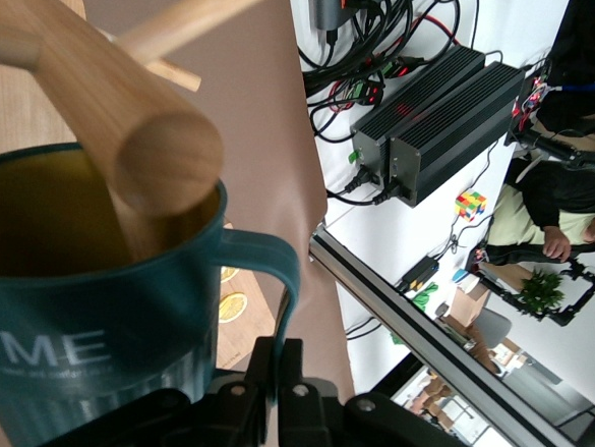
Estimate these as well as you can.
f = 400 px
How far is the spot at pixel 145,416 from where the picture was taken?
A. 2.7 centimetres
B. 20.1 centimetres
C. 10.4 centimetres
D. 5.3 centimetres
C. 10.4 centimetres
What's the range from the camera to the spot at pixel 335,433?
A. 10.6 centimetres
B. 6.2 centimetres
A. 10.6 centimetres
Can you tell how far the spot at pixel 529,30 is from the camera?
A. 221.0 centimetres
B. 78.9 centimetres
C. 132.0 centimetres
B. 78.9 centimetres
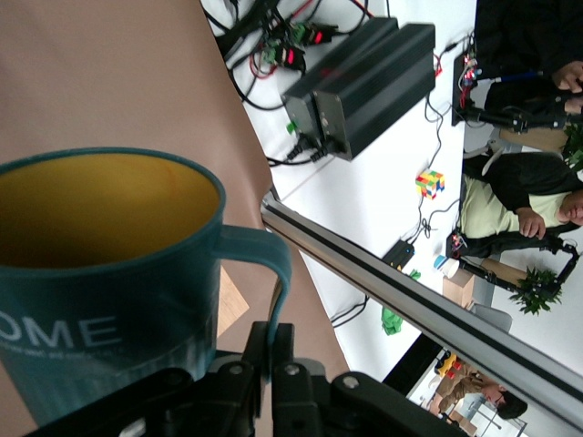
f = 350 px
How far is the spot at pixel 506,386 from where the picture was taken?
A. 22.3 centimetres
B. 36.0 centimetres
B. 36.0 centimetres
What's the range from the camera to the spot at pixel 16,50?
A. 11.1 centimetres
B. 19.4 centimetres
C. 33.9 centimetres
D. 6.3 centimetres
C. 33.9 centimetres
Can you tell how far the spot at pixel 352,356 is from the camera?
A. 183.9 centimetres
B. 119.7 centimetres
B. 119.7 centimetres
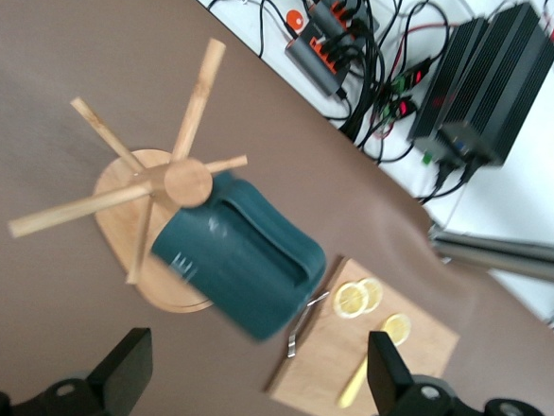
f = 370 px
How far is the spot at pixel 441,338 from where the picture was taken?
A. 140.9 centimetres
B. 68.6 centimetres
B. 68.6 centimetres
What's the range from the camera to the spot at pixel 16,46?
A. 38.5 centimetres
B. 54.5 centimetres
A. 38.5 centimetres
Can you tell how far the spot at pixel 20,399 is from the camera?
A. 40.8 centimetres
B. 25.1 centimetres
A. 40.8 centimetres
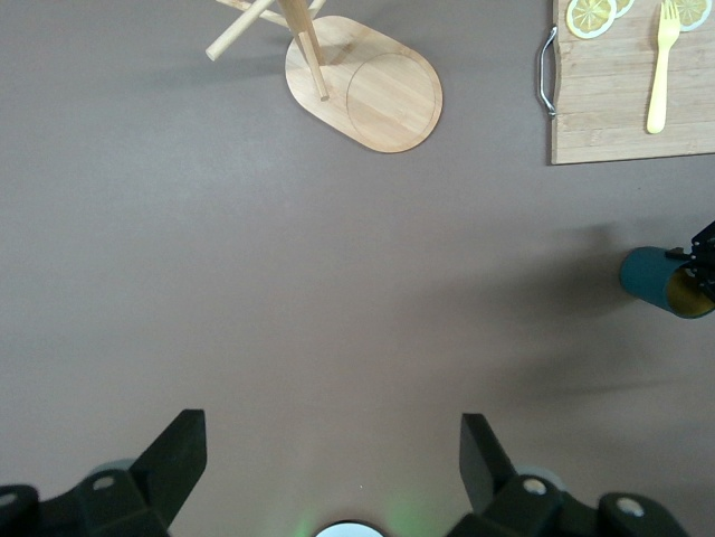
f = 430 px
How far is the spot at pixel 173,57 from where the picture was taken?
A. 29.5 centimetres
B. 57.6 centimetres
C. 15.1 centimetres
B. 57.6 centimetres
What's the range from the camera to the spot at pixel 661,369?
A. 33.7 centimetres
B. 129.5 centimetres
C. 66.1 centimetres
C. 66.1 centimetres
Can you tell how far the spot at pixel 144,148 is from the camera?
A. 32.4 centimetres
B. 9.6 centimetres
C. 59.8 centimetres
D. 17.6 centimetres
C. 59.8 centimetres
